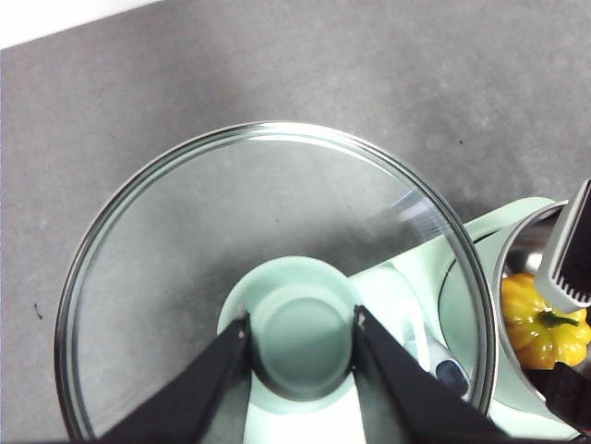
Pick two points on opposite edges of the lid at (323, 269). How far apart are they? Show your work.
Real size ~ 14.9 cm
Opposite edges: (65, 287), (476, 259)
Size in pixels = sqrt((476 - 65)**2 + (287 - 259)**2) = 412 px
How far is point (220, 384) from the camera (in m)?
0.082
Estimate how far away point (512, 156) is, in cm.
46.8
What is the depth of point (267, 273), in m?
0.120
